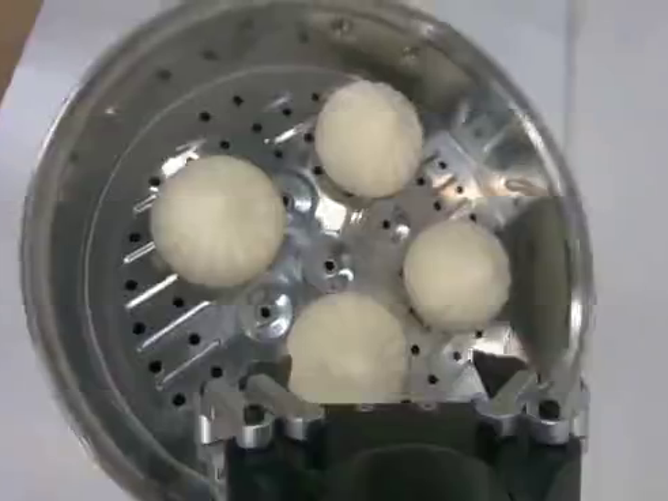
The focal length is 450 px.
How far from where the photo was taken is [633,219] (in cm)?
44.3

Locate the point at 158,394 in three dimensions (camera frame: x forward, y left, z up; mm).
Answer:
(248, 96, -79)

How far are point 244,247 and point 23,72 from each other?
336mm

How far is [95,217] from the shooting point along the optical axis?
0.25 m

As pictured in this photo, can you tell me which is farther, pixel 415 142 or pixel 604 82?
pixel 604 82

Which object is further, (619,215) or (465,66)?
(619,215)

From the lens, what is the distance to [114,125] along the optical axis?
0.24 m

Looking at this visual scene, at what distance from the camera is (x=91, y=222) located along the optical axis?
0.819ft

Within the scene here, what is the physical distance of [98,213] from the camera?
0.26 metres

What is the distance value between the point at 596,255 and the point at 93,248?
1.599ft

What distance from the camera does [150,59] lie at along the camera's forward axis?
22.8cm

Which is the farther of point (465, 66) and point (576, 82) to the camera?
point (576, 82)

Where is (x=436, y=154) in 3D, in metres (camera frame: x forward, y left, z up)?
(0.324, -0.076, 0.071)

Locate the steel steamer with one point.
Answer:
[76, 341]

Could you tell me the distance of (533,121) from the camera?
274 millimetres

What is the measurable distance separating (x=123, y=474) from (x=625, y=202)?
19.99 inches

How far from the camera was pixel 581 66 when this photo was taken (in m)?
0.56

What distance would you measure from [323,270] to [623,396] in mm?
344
